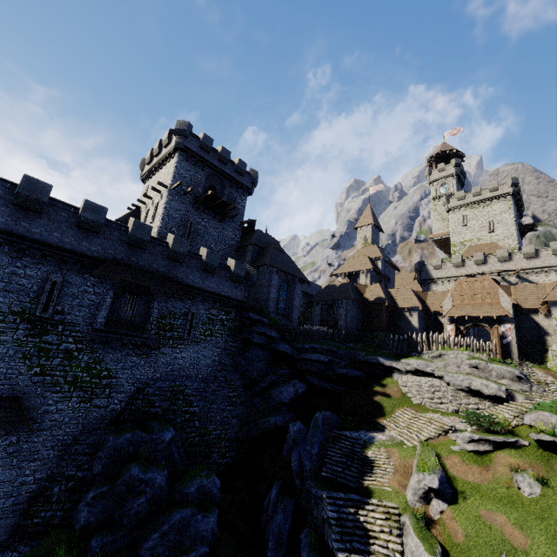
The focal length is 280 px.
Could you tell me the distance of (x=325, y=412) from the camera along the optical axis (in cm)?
2256

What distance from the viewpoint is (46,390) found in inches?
630

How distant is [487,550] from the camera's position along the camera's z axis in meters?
12.5

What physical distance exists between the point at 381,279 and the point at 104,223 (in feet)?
122

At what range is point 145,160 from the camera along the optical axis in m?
35.6

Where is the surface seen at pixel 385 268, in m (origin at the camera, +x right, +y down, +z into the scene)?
(17.30, -1.62, 45.19)

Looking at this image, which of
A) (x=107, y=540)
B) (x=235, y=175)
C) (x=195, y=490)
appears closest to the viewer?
(x=107, y=540)

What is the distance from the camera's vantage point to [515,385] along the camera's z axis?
71.1 feet

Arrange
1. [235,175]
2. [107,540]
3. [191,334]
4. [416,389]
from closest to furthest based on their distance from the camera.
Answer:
[107,540], [191,334], [416,389], [235,175]

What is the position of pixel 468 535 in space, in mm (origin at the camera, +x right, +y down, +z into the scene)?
(8930, 12077, 13078)

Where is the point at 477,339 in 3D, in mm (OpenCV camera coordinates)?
(28964, 8936, 40562)

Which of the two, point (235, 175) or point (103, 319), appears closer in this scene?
point (103, 319)

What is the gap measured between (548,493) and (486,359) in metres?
12.0

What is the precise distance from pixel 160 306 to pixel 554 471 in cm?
2532

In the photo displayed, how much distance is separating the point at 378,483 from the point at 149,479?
528 inches

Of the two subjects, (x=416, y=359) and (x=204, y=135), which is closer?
(x=416, y=359)

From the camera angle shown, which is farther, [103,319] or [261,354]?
[261,354]

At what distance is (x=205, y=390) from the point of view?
22.7 meters

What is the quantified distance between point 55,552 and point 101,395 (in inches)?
284

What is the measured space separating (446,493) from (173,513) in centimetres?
1480

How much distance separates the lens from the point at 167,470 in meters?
17.9

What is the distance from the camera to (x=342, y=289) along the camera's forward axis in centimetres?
3741

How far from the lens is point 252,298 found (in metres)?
30.0
